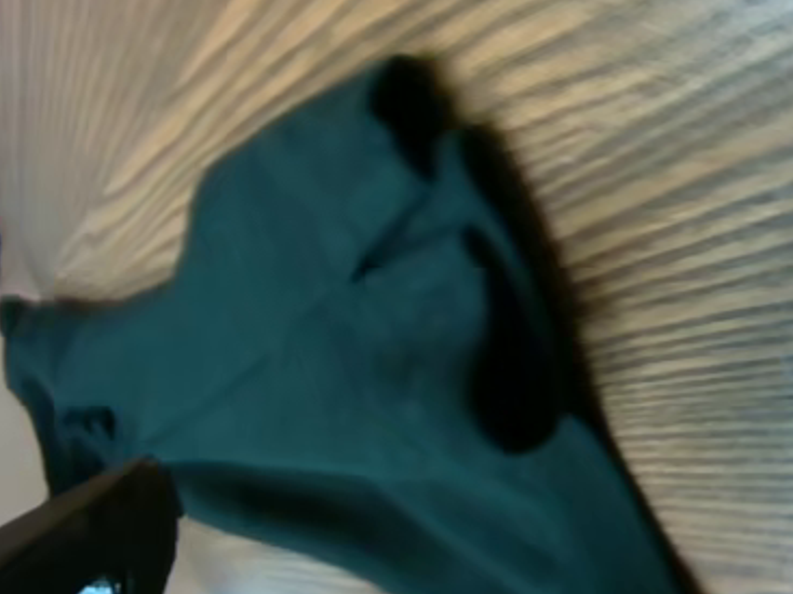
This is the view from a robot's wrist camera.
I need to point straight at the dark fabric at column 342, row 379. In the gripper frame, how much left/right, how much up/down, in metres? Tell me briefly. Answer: It's 0.045 meters to the left and 0.050 meters down.
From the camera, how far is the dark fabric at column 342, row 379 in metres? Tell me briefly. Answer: Approximately 0.203 meters.
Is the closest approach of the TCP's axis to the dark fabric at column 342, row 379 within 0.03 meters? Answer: Nope
